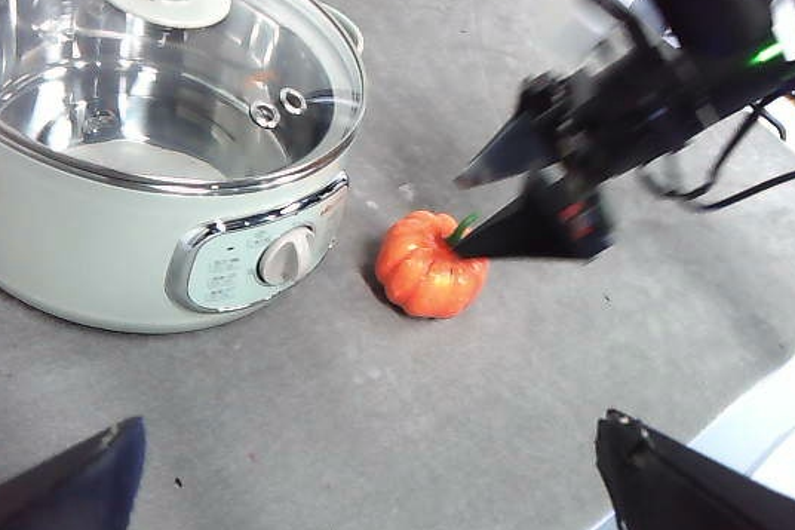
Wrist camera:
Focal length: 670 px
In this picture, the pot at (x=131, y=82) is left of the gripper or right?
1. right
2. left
2. left
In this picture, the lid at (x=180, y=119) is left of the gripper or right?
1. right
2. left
2. left
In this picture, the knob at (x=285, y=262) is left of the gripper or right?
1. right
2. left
2. left
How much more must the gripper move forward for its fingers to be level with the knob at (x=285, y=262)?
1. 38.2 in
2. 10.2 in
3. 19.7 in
2. 10.2 in
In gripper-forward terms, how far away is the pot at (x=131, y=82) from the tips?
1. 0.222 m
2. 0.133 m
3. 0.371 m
3. 0.371 m
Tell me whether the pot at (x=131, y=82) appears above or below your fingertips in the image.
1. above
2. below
1. above
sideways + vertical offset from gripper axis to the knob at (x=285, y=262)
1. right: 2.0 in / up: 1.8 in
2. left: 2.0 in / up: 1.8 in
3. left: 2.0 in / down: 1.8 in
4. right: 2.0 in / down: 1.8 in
3. left: 2.0 in / down: 1.8 in
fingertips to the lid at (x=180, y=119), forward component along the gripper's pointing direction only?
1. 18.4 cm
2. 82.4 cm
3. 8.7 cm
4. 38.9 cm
4. 38.9 cm
